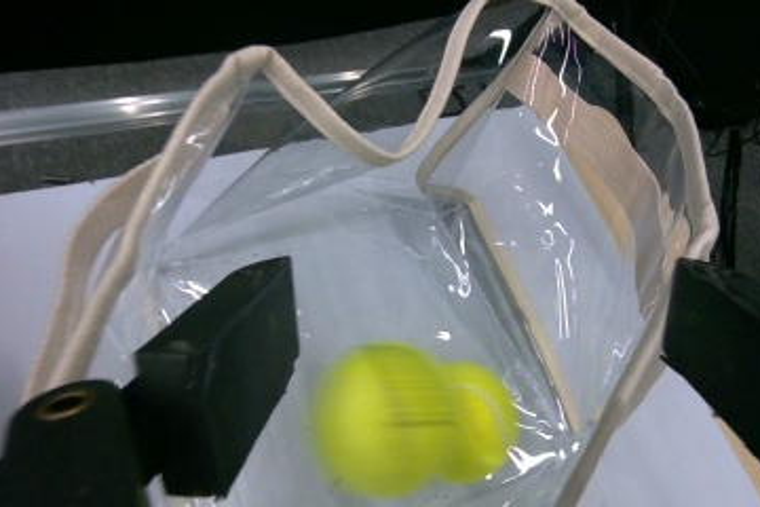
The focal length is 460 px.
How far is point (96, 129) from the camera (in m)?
1.057
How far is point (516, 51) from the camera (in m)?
0.278
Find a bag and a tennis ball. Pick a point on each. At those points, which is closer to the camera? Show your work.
Bag: pixel (484, 222), depth ≈ 36.6 cm
Tennis ball: pixel (484, 408), depth ≈ 24.5 cm
Depths: 24.5 < 36.6
Closer: tennis ball
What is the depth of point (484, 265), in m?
0.356
